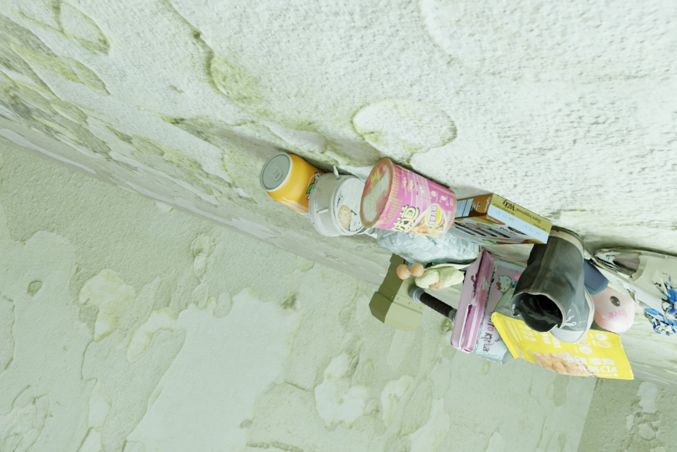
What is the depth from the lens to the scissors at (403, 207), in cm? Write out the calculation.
Edges: (360, 203), (447, 203)
True span across the view: about 13.3 cm
Apparent span = 447 - 360 = 87 px
Focal length: about 580 px
Distance from the camera = focal length * true span / apparent span = 580 * 13.3 / 87 = 88.7 cm
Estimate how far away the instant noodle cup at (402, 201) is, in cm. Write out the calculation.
Edges: (362, 191), (456, 203)
True span across the view: about 13.0 cm
Apparent span = sqrt((456 - 362)^2 + (203 - 191)^2) = 95 px
Distance from the camera = focal length * true span / apparent span = 580 * 13.0 / 95 = 79.4 cm
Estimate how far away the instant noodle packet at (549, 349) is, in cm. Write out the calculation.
Edges: (501, 338), (628, 361)
True span across the view: about 22.9 cm
Apparent span = sqrt((628 - 501)^2 + (361 - 338)^2) = 129 px
Distance from the camera = focal length * true span / apparent span = 580 * 22.9 / 129 = 103.0 cm
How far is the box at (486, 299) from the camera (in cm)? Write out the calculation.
Edges: (485, 249), (464, 352)
True span across the view: about 20.5 cm
Apparent span = sqrt((485 - 464)^2 + (352 - 249)^2) = 105 px
Distance from the camera = focal length * true span / apparent span = 580 * 20.5 / 105 = 113.2 cm
